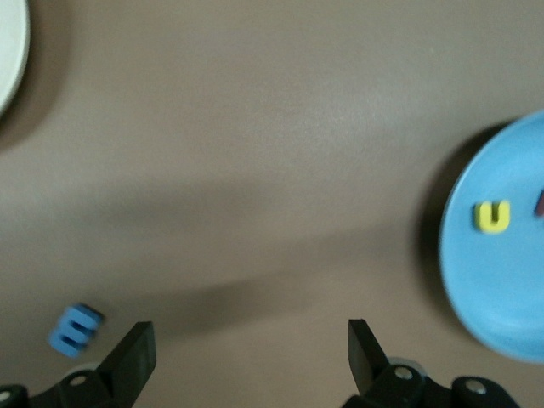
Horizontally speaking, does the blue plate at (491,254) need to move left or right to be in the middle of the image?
left
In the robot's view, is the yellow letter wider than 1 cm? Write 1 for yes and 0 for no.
1
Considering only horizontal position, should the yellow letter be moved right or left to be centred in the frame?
left
